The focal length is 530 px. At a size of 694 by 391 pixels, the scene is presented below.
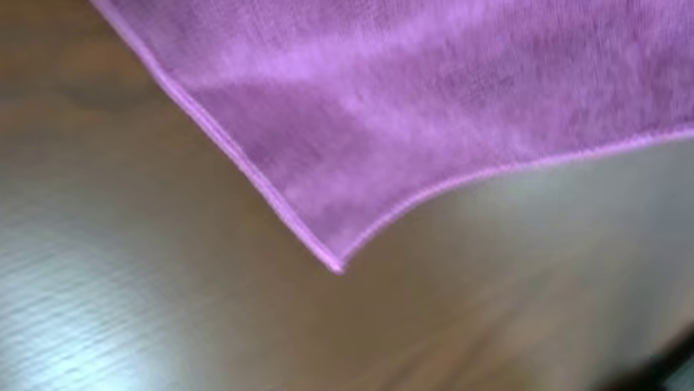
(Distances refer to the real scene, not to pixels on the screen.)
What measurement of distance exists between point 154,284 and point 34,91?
76 mm

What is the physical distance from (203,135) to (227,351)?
0.301 ft

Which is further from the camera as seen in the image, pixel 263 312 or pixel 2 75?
pixel 263 312

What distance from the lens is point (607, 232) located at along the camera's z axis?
1.247ft

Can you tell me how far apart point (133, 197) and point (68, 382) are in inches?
2.81

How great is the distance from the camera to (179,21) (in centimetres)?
15.9

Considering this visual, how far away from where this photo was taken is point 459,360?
1.055 feet

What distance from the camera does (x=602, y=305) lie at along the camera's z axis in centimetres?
41.7

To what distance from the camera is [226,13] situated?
6.49 inches

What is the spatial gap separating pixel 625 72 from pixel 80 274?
19.9 centimetres

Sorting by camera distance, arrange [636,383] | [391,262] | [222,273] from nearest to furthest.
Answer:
1. [222,273]
2. [391,262]
3. [636,383]

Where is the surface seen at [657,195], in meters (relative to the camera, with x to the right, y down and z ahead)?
(0.224, 0.001, 0.407)

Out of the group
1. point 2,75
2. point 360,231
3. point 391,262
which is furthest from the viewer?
point 391,262

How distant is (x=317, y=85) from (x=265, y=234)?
0.06 meters

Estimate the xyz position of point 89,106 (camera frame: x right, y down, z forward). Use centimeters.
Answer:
(-7.7, -2.7, 15.2)

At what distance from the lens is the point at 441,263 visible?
11.03 inches

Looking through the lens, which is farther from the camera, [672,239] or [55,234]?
[672,239]

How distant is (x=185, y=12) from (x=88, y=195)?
0.211 feet

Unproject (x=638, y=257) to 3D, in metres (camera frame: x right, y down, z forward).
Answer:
(0.221, 0.048, 0.425)

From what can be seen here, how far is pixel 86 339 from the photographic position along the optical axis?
0.17 metres

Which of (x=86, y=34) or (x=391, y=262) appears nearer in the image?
(x=86, y=34)

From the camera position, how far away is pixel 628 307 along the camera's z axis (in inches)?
17.57

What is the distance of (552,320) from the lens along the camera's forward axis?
0.38 m
